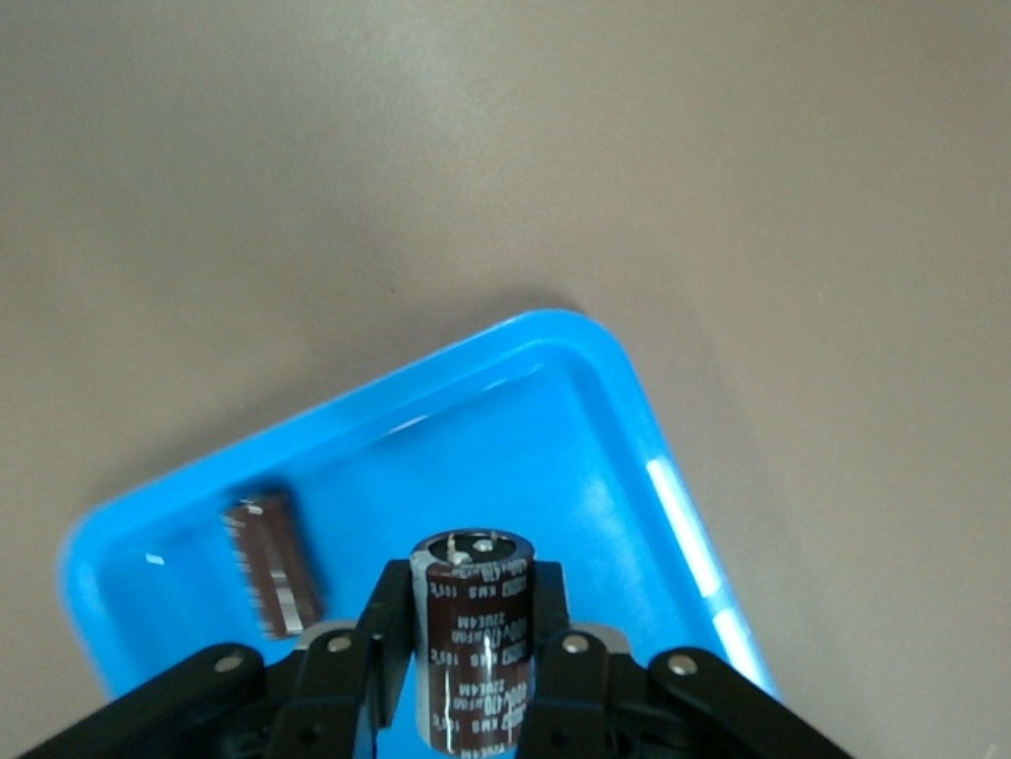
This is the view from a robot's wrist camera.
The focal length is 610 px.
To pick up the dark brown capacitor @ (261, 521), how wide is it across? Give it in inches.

1.0

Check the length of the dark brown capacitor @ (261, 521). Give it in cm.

6.2

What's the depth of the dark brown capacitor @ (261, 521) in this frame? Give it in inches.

10.2

